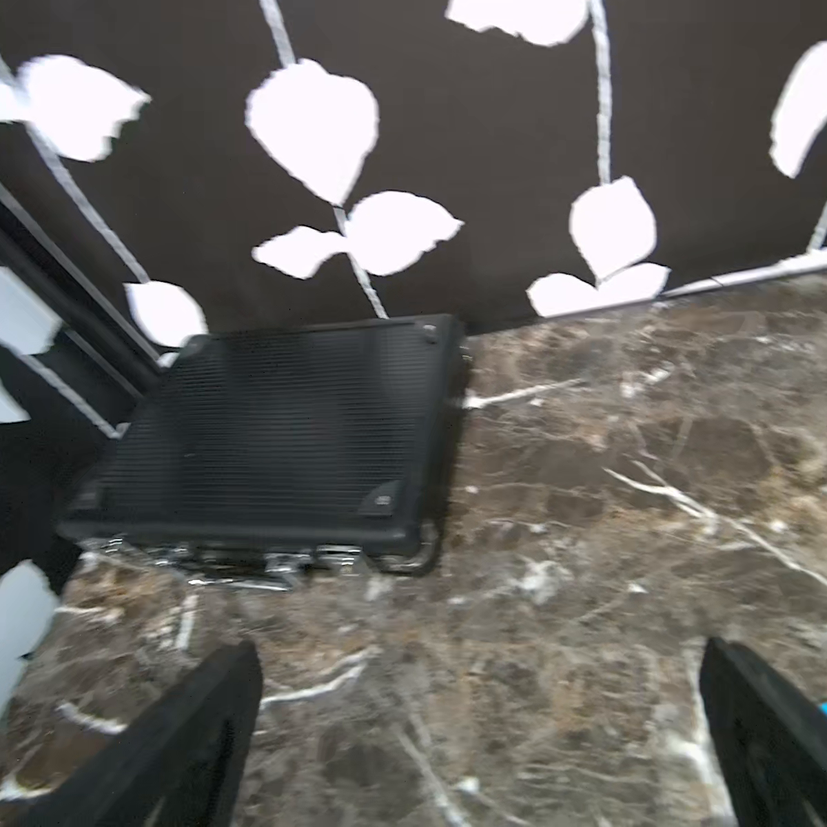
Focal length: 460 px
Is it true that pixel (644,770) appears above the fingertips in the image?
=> no
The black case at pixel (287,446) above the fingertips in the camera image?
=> yes
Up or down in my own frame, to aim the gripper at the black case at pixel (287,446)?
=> down
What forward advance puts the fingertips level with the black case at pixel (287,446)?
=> 9.1 in
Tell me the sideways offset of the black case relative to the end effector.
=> 5.6 in left
